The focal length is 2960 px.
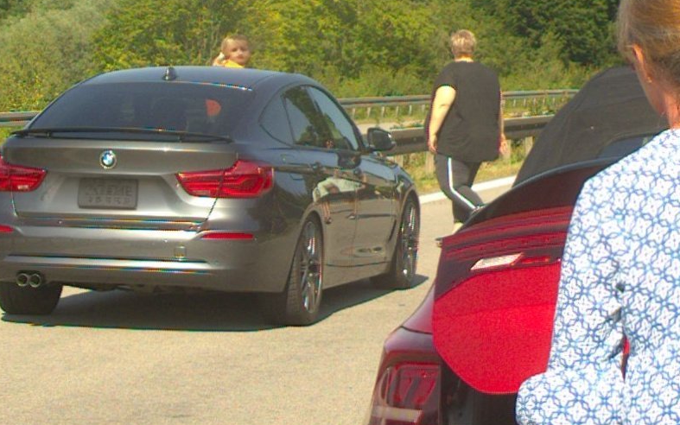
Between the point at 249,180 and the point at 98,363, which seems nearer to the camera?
the point at 98,363

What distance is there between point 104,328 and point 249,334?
83 centimetres

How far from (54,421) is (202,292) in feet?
15.1

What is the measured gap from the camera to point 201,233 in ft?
53.5

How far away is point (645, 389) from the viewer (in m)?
4.05

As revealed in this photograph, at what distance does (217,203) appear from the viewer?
16.1 meters

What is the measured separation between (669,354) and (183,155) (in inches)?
483

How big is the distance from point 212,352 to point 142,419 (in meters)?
2.85

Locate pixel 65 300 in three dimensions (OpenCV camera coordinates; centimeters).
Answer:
(-151, 48, 1632)

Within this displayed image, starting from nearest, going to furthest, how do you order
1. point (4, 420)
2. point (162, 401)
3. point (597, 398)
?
1. point (597, 398)
2. point (4, 420)
3. point (162, 401)

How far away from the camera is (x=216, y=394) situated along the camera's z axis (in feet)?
44.1

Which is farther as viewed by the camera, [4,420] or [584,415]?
[4,420]

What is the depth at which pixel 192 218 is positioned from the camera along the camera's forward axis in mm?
16106

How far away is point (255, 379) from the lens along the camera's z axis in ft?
46.3

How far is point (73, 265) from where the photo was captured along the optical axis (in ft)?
53.5

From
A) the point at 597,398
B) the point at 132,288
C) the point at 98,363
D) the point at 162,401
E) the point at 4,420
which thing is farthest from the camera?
the point at 132,288

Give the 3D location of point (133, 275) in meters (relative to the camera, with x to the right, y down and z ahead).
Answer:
(-1.13, 0.34, 16.14)

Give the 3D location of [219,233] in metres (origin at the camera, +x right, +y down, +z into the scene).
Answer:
(-0.65, 0.11, 16.11)

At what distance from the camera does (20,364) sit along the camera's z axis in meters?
14.6

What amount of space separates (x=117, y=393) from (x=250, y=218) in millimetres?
2943

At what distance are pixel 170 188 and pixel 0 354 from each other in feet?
5.51

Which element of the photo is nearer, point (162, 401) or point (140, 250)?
point (162, 401)

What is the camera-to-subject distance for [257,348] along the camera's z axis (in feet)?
51.7
